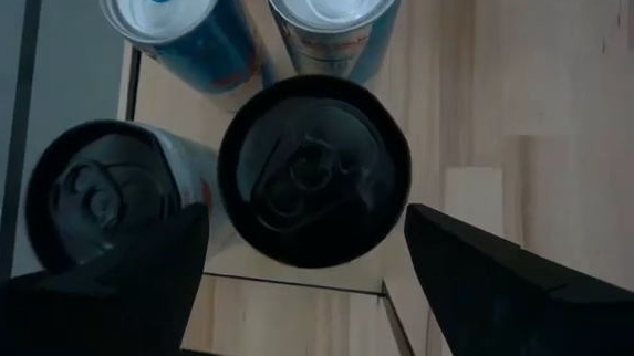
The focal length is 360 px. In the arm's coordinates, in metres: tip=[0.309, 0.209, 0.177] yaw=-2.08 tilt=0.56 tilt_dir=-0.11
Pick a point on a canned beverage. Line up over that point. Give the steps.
Canned beverage: at (170, 2)
Going straight down, the gripper lands at: (350, 219)
Error right in the image ≈ -0.055 m
Error up in the image ≈ 0.083 m
Image right, in the arm's axes = (cos(yaw), sin(yaw)) = (cos(-2.08), sin(-2.08)) = (-0.487, -0.873)
Image up, in the arm's axes = (-sin(yaw), cos(yaw)) = (0.873, -0.487)
Move = error right × image right + error up × image up = -0.055 × (-0.487, -0.873) + 0.083 × (0.873, -0.487) = (0.099, 0.008) m
Target = tip + move = (0.309, 0.209) + (0.099, 0.008) = (0.408, 0.217) m
Distance to move = √(0.099² + 0.008²) = 0.099 m
Lined up already (within 0.02 m)? 0.099 ≥ 0.02, so no
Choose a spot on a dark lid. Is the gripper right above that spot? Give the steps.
Dark lid: at (101, 191)
Going straight down, the gripper lands at: (350, 219)
Error right in the image ≈ -0.063 m
Error up in the image ≈ 0.010 m
Image right, in the arm's axes = (cos(yaw), sin(yaw)) = (cos(-2.08), sin(-2.08)) = (-0.487, -0.873)
Image up, in the arm's axes = (-sin(yaw), cos(yaw)) = (0.873, -0.487)
Move = error right × image right + error up × image up = -0.063 × (-0.487, -0.873) + 0.010 × (0.873, -0.487) = (0.039, 0.050) m
Target = tip + move = (0.309, 0.209) + (0.039, 0.050) = (0.348, 0.259) m
Distance to move = √(0.039² + 0.050²) = 0.063 m
Lined up (within 0.02 m)? 0.063 ≥ 0.02, so no
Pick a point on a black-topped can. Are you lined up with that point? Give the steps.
Black-topped can: at (315, 152)
Going straight down, the gripper lands at: (350, 219)
Error right in the image ≈ 0.000 m
Error up in the image ≈ 0.022 m
Image right, in the arm's axes = (cos(yaw), sin(yaw)) = (cos(-2.08), sin(-2.08)) = (-0.487, -0.873)
Image up, in the arm's axes = (-sin(yaw), cos(yaw)) = (0.873, -0.487)
Move = error right × image right + error up × image up = 0.000 × (-0.487, -0.873) + 0.022 × (0.873, -0.487) = (0.019, -0.011) m
Target = tip + move = (0.309, 0.209) + (0.019, -0.011) = (0.328, 0.198) m
Distance to move = √(0.019² + (-0.011)²) = 0.022 m
Lined up (within 0.02 m)? 0.022 ≥ 0.02, so no
